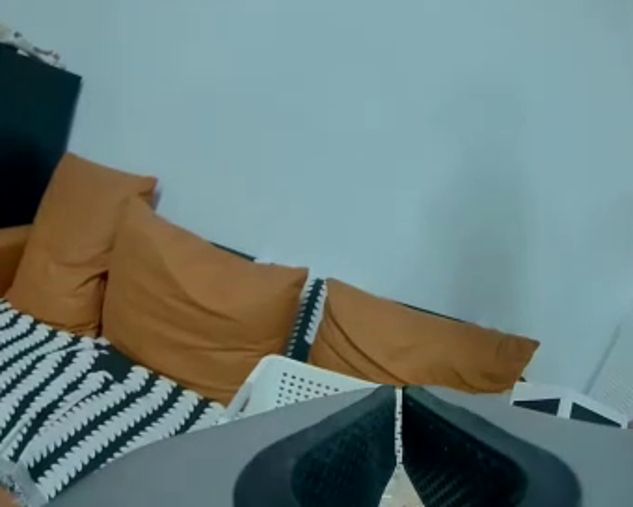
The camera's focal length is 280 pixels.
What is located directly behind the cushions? A pale blue wall is behind the cushions.
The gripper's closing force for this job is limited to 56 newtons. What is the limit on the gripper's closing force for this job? The closing force is limited to 56 newtons.
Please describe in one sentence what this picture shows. The picture shows a tilted view of a seat with brown-orange cushions and a black-and-white striped cover against a pale blue wall, with dark gripper fingers in the foreground.
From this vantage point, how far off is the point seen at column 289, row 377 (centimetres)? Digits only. 48.1
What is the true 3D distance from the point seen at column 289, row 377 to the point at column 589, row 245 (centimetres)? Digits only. 83.8
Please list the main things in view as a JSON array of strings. ["brown-orange cushions", "black-and-white striped cover", "white perforated plastic object", "grey surface", "dark gripper fingers", "pale blue wall", "dark object at the upper left"]
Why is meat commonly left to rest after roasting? Resting helps the meat retain its juices when it is carved.
